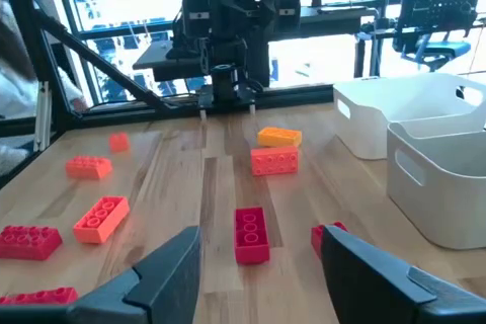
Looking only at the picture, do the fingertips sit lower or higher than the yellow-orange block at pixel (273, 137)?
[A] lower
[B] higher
A

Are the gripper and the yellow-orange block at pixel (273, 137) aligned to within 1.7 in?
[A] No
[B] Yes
A

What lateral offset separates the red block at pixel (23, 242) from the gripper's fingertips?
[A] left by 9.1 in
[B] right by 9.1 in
A

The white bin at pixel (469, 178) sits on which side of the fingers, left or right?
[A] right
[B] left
A

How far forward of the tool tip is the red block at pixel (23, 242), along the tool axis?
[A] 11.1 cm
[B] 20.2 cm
B

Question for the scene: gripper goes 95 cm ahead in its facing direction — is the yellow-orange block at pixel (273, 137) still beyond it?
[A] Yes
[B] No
B

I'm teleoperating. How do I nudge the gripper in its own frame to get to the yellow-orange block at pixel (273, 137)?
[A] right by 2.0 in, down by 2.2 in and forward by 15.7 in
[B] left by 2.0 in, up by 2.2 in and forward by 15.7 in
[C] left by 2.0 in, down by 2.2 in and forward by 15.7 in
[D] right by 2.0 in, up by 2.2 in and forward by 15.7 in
A

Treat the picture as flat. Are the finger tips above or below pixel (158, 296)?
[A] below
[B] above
B

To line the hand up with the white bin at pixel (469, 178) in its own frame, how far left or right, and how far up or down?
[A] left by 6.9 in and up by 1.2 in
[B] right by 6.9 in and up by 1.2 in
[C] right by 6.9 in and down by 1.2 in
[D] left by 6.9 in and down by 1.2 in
C

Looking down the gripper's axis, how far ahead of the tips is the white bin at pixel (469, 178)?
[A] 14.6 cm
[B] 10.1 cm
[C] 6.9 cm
A

